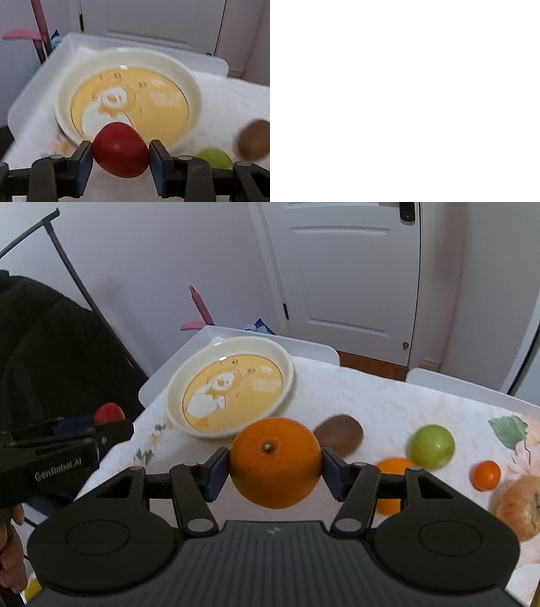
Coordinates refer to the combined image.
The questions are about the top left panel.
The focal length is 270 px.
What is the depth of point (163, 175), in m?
0.10
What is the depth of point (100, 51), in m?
0.45
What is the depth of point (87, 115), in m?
0.36
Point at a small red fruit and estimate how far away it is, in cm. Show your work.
Location: (121, 149)
Endpoints: (100, 130), (143, 173)
Apparent size = √((143 − 100)² + (173 − 130)²) = 61 px
True size ≈ 3.4 cm
Depth = focal length × true size ÷ apparent size = 270 × 3.4 ÷ 61 = 15.0 cm
